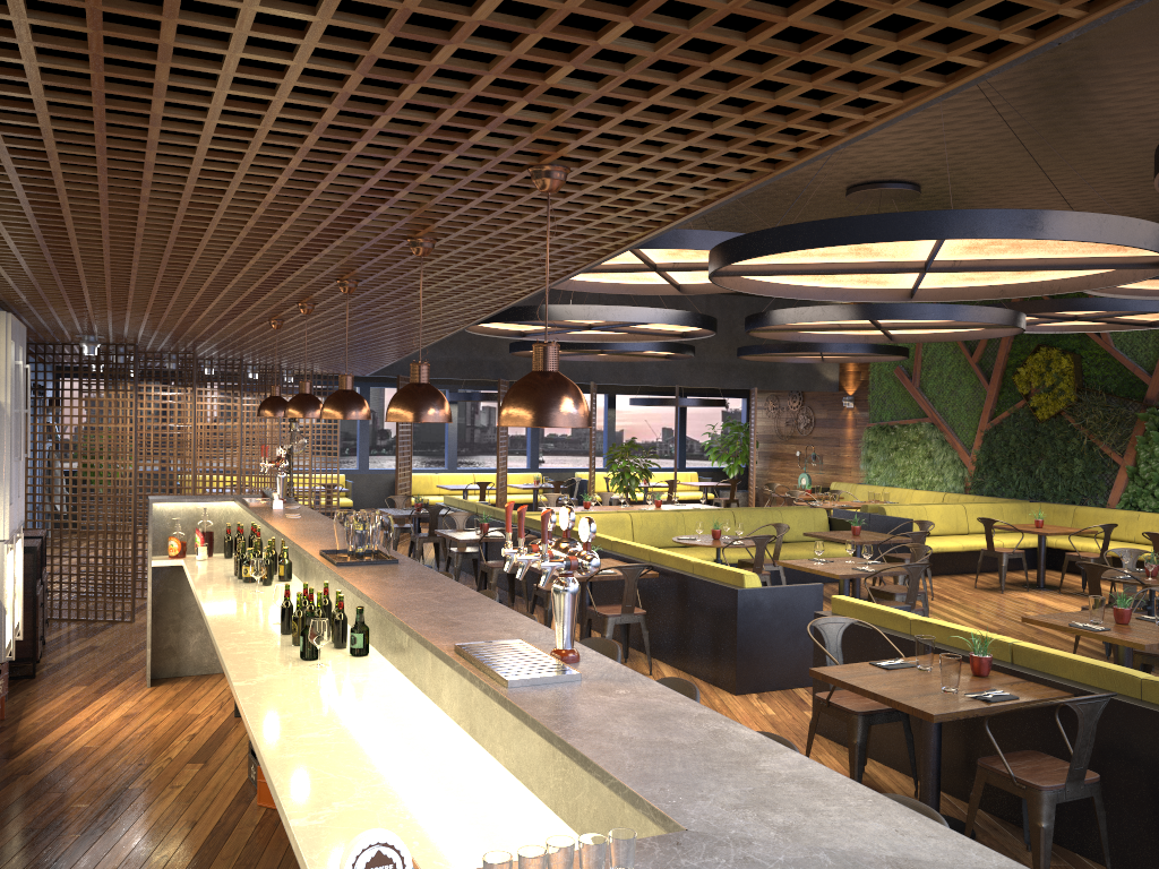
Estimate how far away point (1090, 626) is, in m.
6.498
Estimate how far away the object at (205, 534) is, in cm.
768.5
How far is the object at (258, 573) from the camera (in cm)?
621.9
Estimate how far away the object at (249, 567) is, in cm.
658.2
